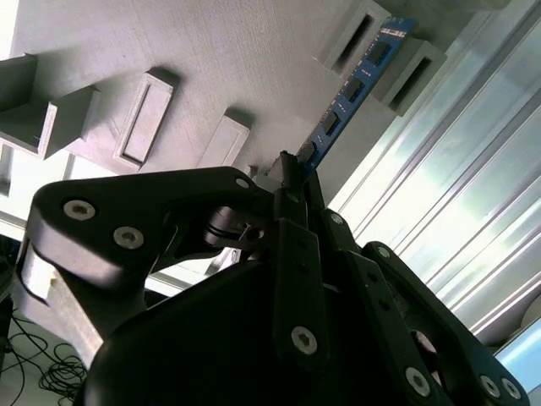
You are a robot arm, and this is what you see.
Q1. I need the length of the grey moulded holder block seen at column 144, row 122. (in cm) Number only.
A1. 5.9

Q2. Edge to edge, how wide is the grey moulded holder block seen at column 144, row 122? (in cm) Number only.
A2. 1.8

Q3. Tell me how far into the scene the grey moulded holder block seen at column 144, row 122 sits, measured from the camera. (in cm) Number only.
A3. 19.0

